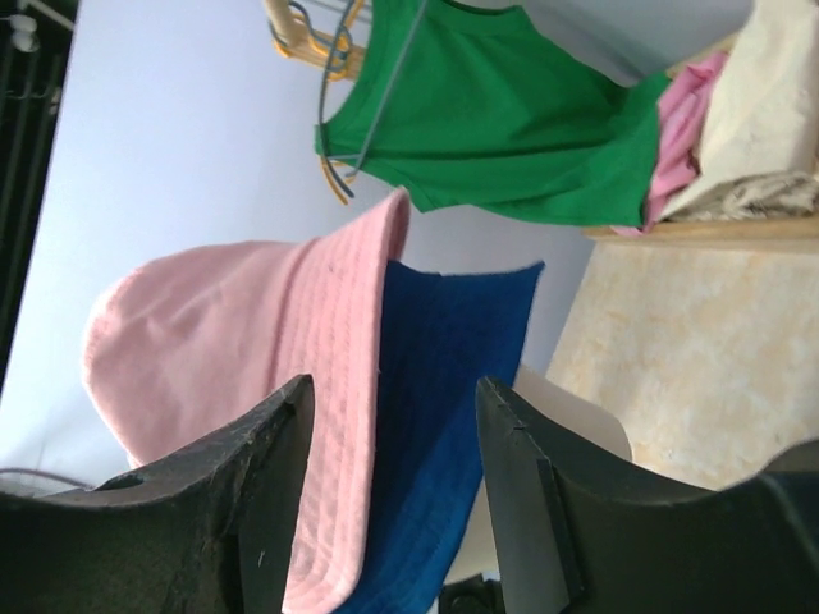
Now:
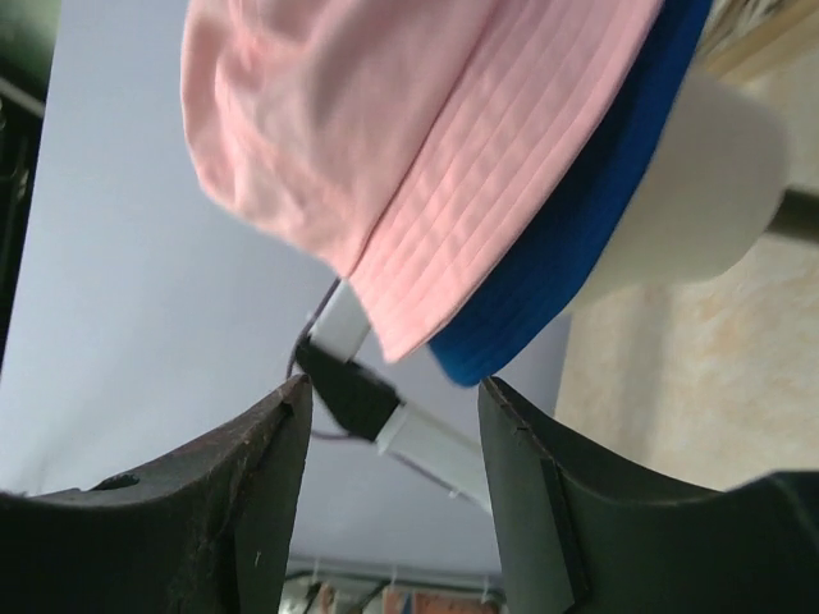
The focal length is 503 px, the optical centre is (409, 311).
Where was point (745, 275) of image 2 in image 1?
[675, 442]
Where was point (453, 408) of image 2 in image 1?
hidden
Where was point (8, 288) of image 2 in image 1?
[35, 203]
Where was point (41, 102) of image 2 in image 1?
[74, 22]
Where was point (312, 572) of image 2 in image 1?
hidden
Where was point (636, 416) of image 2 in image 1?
hidden
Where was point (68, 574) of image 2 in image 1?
on the gripper
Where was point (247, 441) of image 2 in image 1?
on the gripper
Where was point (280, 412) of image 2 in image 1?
on the gripper
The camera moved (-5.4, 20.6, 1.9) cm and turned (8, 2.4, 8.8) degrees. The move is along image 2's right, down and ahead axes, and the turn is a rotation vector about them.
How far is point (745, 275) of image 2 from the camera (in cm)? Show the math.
In image 1: (675, 442)
Lens distortion: small
With the camera's turn undone = (675, 442) rotated by (-8, -2.4, -8.8) degrees = (681, 474)
Disparity in y = 474 − 275 = 199 px
Pixels from centre = 474 − 311 = 163 px
Depth = (focal length × move down − pixels from centre × move ahead) ÷ disparity = (503 × 20.6 − 163 × 1.9) ÷ 199 = (10361.8 − 309.7) ÷ 199 = 10052.1 ÷ 199 = 50.5 cm
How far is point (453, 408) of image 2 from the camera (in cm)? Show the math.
In image 1: hidden, so can't triangulate
Depth ≈ 91.4 cm
